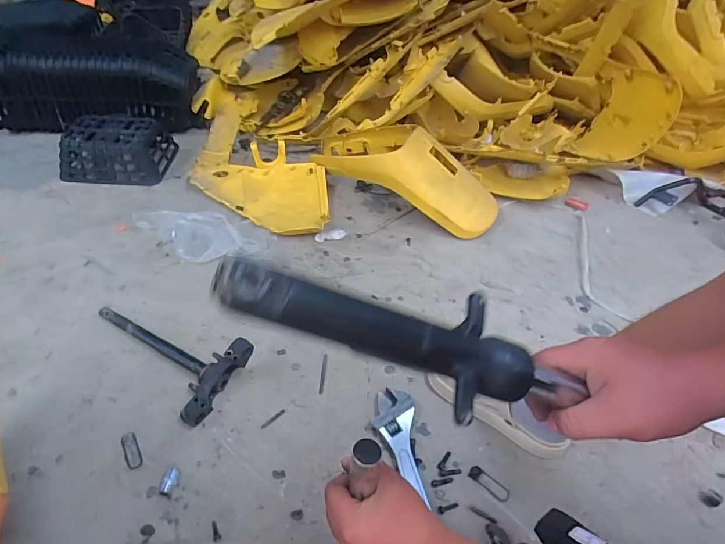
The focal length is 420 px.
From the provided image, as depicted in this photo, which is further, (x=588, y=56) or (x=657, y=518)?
(x=588, y=56)

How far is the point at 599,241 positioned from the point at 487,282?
1.321 feet

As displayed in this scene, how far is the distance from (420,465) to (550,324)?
497 mm

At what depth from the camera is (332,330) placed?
243 mm

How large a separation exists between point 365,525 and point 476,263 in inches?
33.74

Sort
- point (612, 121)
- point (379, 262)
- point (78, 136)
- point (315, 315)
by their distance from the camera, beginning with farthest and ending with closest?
point (612, 121)
point (78, 136)
point (379, 262)
point (315, 315)

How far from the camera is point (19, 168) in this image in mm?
1323

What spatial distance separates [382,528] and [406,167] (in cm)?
92.2

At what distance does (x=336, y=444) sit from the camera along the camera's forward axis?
729 mm

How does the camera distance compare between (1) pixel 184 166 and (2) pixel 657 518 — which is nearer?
(2) pixel 657 518

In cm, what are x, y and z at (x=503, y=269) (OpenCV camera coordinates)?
(37.5, -0.4, 111.6)

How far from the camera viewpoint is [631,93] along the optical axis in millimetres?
1477

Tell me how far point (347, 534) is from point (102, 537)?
466mm

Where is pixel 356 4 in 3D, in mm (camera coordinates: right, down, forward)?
(-19, -879, 1420)

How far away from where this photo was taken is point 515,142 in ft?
5.070

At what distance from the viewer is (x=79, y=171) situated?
1.272 m

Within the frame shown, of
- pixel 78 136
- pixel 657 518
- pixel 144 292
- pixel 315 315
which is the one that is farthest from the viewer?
pixel 78 136

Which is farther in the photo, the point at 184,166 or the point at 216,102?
the point at 216,102

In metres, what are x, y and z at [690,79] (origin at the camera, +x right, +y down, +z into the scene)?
(1.164, -0.679, 1.538)

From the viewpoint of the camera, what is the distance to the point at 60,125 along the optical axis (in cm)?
146.8

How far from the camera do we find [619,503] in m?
0.680

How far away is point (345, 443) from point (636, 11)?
1.636 m

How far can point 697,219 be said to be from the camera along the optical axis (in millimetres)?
1372
